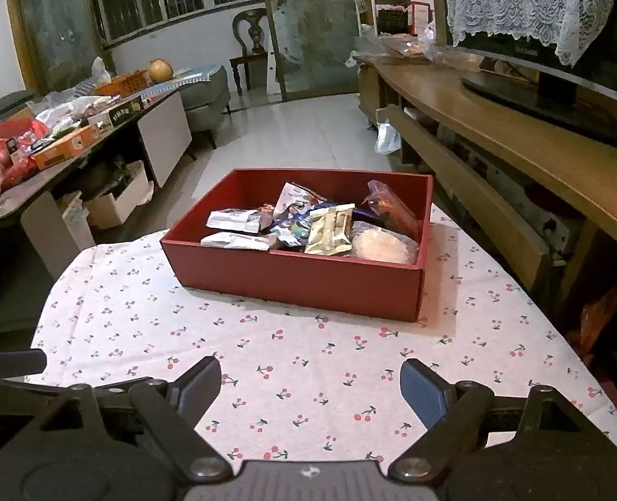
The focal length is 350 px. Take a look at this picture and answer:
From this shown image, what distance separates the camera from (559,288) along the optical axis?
0.344 meters

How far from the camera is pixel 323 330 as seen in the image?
332mm

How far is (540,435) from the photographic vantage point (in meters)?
0.054

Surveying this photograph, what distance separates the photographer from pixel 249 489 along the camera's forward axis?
0.047m

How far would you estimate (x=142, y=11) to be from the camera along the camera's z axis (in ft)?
9.836

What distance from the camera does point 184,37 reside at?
10.406ft

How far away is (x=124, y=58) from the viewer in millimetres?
3174

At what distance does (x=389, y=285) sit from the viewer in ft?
0.996

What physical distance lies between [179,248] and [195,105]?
59.66 inches

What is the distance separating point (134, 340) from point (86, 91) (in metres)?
1.911

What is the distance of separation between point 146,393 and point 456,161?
54.7 centimetres

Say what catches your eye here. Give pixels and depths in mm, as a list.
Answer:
- cloth (287, 359): 309 mm
- wooden TV cabinet (541, 154): 339 mm
- snacks (330, 228): 355 mm
- tiled floor (297, 135): 1777 mm
- long side table (16, 205): 484 mm
- chair (255, 46): 3302 mm

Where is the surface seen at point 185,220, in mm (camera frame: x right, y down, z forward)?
(-153, -40, 417)

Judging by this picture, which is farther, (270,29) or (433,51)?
(270,29)

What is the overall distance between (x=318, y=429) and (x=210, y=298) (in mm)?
205

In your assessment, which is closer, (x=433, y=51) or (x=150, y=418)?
(x=150, y=418)

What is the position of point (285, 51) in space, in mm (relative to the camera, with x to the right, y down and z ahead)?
(-190, -1643, 2534)
